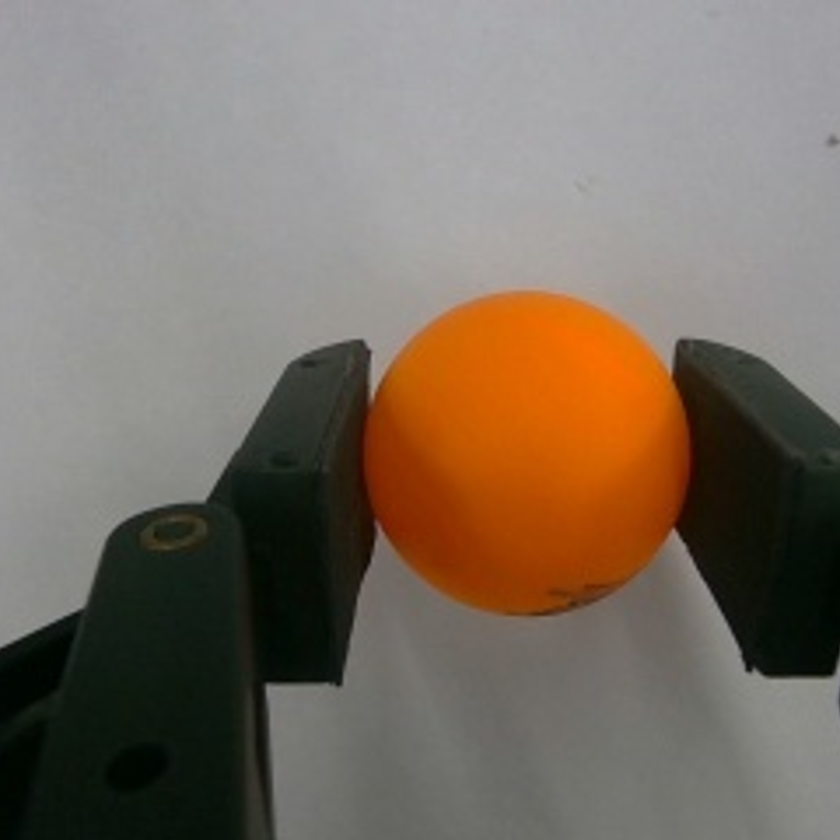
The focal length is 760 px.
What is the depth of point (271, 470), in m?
0.076
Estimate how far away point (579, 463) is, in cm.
8.8
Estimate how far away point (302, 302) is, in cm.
14.7
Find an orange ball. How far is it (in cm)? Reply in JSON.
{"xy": [526, 439], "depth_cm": 8.9}
